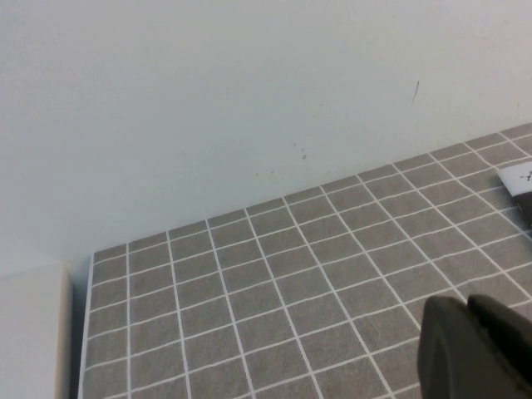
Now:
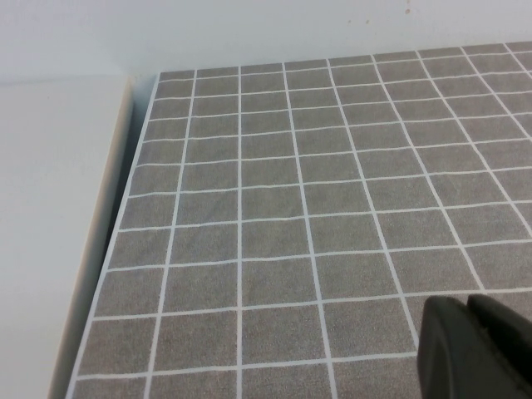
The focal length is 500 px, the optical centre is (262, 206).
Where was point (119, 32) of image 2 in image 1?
[48, 229]
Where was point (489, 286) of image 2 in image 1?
out of view
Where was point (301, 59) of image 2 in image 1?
[222, 213]
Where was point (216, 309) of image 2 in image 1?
out of view
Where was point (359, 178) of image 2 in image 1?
[293, 335]
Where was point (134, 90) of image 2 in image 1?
[71, 274]
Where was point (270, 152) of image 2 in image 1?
[209, 323]
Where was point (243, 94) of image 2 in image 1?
[175, 262]
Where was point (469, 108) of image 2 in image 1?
[374, 238]
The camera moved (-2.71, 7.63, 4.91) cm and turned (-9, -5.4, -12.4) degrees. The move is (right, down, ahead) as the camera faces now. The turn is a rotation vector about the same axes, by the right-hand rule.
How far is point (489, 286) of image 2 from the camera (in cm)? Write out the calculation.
Match in image 1: out of view, so can't triangulate
Depth by eye ≈ 31.9 cm
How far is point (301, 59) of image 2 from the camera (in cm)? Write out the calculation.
Match in image 1: (222, 213)
Lens distortion: small
Corrected for the turn = (222, 213) rotated by (9, 5.4, 12.4) degrees = (277, 131)
Parallax in y = 131 - 59 = 72 px
Pixels from centre = 131 - 206 = -75 px
Depth = (focal length · move down - pixels from centre · move ahead) / parallax = (500 · 7.63 - (-75) · 4.91) / 72 = (3815 - (-368.25)) / 72 = 4183.25 / 72 = 58.1 cm
